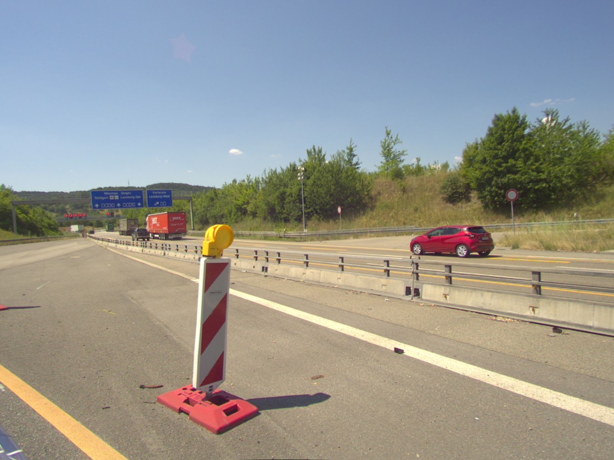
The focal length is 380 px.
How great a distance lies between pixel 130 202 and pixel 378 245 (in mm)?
57607

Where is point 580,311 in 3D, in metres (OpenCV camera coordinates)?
(3.80, 1.11, 5.54)

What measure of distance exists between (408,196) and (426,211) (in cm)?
364

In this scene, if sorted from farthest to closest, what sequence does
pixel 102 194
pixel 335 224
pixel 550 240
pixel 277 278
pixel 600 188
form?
pixel 102 194
pixel 335 224
pixel 600 188
pixel 550 240
pixel 277 278

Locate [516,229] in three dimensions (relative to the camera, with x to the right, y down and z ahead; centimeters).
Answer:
(1807, -7, 3410)

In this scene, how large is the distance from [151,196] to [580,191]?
68446mm

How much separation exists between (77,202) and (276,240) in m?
46.3

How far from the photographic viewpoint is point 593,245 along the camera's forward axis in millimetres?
18750

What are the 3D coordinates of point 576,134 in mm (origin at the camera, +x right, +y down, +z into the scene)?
(24763, -8532, 36509)

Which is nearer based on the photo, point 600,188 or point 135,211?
point 600,188

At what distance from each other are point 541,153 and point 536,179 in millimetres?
3395

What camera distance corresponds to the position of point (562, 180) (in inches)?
1357

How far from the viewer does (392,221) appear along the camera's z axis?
42.8 meters

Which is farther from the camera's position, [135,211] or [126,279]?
[135,211]

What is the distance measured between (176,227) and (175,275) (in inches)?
1544

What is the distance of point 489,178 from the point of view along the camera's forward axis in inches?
1457

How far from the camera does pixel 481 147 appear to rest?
39.1 metres

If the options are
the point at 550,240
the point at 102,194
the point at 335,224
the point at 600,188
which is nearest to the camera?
the point at 550,240

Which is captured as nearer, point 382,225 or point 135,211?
point 382,225

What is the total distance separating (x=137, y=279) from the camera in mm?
12793

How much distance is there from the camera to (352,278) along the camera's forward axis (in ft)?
30.3

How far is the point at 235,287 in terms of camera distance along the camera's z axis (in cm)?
1062

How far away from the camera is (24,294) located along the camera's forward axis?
9.88 meters
